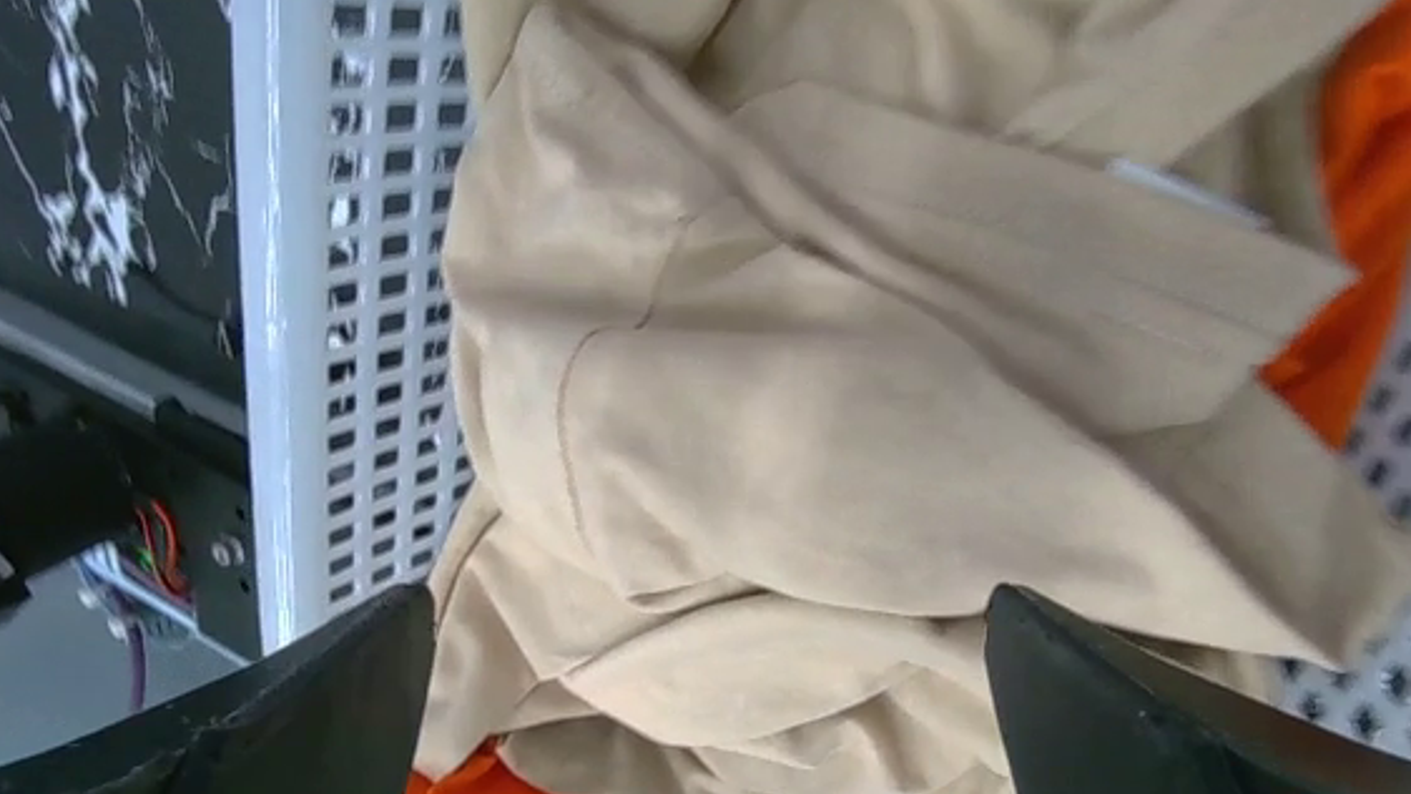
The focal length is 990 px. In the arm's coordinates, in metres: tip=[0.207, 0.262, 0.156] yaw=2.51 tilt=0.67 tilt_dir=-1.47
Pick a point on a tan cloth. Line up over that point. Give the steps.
Tan cloth: pixel (822, 358)
Going straight down, the gripper lands at: (835, 482)
Offset right in the image ≈ -0.004 m
Offset up in the image ≈ 0.023 m
Image right, in the arm's axes = (cos(yaw), sin(yaw)) = (cos(2.51), sin(2.51)) = (-0.807, 0.590)
Image up, in the arm's axes = (-sin(yaw), cos(yaw)) = (-0.590, -0.807)
Move = offset right × image right + offset up × image up = -0.004 × (-0.807, 0.590) + 0.023 × (-0.590, -0.807) = (-0.010, -0.021) m
Target = tip + move = (0.207, 0.262) + (-0.010, -0.021) = (0.197, 0.241) m
Length of the move = √((-0.010)² + (-0.021)²) = 0.023 m
Lined up before the move (within 0.02 m)? 0.023 ≥ 0.02, so no
